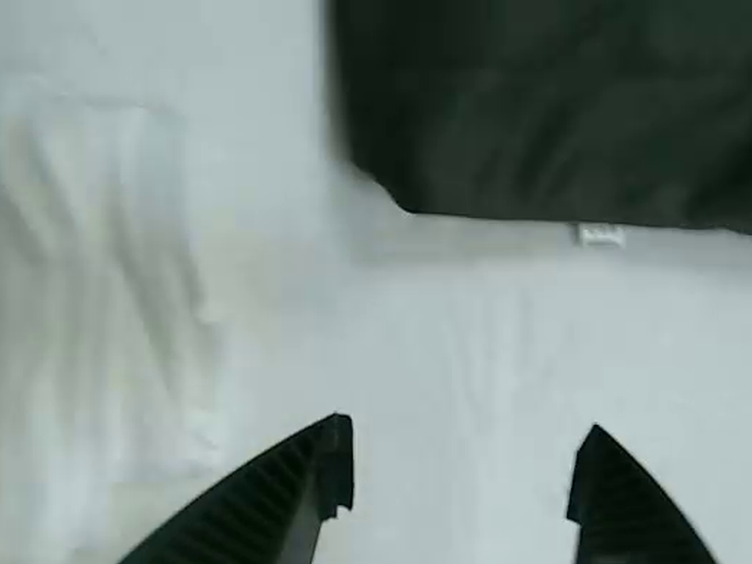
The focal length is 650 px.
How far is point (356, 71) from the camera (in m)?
0.187
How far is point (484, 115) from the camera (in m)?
0.175
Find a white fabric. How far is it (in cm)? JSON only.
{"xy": [65, 359], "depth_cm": 20.1}
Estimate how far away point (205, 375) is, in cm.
20.4
